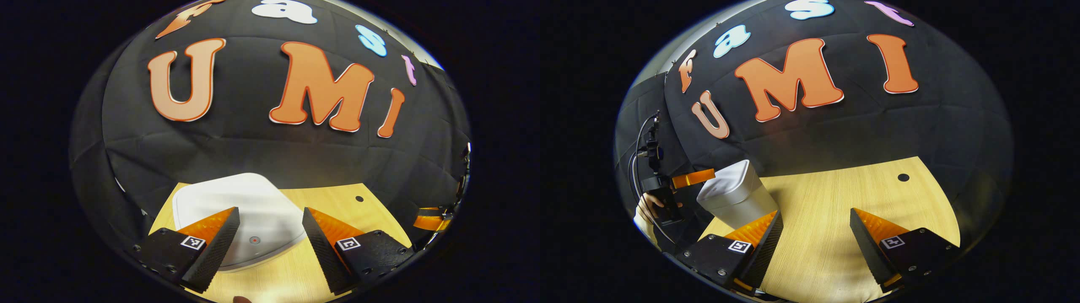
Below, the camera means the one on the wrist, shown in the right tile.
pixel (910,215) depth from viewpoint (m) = 0.357
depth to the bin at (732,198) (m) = 0.347
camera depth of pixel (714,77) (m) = 0.426
